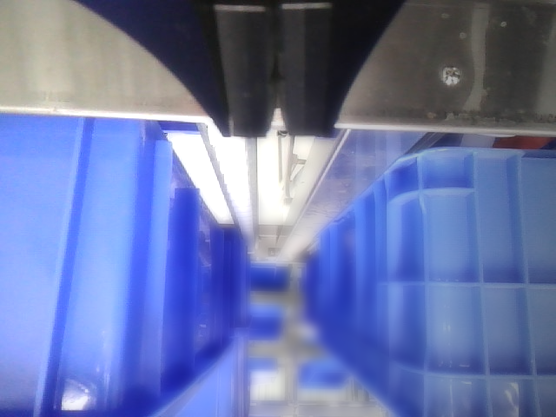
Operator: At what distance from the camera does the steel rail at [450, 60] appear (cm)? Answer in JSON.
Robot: {"estimate_cm": 20.6}
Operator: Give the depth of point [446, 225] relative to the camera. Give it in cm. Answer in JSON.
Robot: {"estimate_cm": 25.8}
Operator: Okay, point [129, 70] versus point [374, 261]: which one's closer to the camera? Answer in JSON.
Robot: {"estimate": "point [129, 70]"}
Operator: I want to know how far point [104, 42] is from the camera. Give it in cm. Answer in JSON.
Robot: {"estimate_cm": 19.9}
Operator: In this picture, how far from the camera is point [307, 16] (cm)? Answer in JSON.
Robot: {"estimate_cm": 6.8}
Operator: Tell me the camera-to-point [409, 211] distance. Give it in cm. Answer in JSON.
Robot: {"estimate_cm": 28.0}
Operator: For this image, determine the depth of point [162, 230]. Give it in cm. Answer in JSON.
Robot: {"estimate_cm": 23.3}
